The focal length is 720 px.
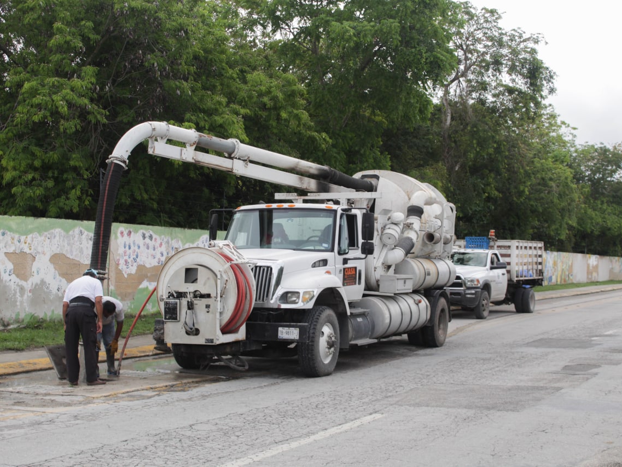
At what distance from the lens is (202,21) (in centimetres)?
2097

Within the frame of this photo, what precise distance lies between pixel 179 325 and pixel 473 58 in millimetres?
29731

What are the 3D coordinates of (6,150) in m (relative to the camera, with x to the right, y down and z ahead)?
(-7.31, -1.98, 17.27)

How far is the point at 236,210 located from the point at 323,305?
239 cm

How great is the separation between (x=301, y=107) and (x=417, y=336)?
11016mm

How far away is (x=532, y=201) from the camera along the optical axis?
133 feet

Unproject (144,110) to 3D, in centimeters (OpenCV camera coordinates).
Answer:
(-447, -328, 1924)

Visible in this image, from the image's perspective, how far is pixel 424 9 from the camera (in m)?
24.7

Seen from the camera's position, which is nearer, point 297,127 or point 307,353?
point 307,353

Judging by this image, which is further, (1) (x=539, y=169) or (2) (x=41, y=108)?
(1) (x=539, y=169)

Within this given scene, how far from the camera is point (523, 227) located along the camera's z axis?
42719mm

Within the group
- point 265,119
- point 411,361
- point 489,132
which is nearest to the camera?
point 411,361

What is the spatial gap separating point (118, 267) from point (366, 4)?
13.4m

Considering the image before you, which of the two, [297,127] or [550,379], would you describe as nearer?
[550,379]

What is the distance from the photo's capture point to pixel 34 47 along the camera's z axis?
18.8 meters

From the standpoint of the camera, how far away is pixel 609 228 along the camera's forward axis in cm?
6406

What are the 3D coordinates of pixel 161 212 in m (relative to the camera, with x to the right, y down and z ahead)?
(-4.25, -0.59, 20.44)

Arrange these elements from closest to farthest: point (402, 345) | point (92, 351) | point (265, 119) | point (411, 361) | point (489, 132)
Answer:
point (92, 351)
point (411, 361)
point (402, 345)
point (265, 119)
point (489, 132)

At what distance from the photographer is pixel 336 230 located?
11.6 metres

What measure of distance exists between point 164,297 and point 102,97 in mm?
10586

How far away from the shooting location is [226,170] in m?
11.6

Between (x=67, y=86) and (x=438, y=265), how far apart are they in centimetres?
964

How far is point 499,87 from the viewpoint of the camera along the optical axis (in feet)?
120
